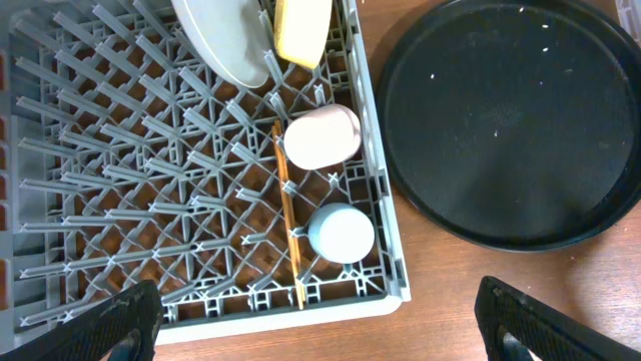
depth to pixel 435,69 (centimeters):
45.8
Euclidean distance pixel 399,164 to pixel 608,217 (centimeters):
26.7
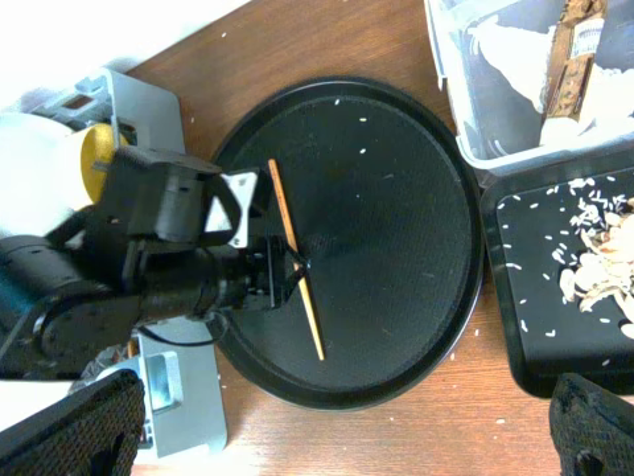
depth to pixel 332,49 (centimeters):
50.0
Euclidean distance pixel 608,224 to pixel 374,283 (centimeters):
22.2
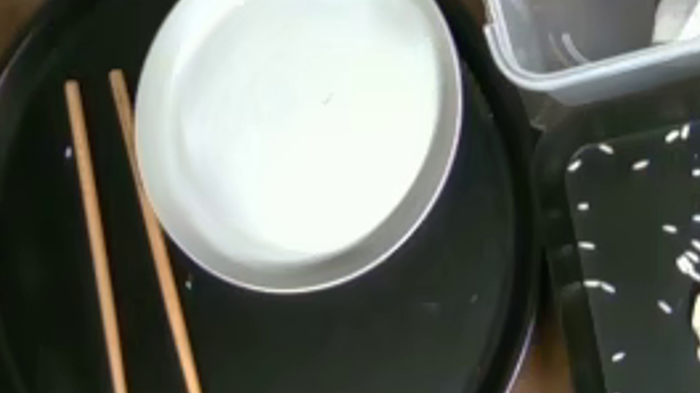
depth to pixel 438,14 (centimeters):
42.7
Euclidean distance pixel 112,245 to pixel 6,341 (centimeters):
10.0
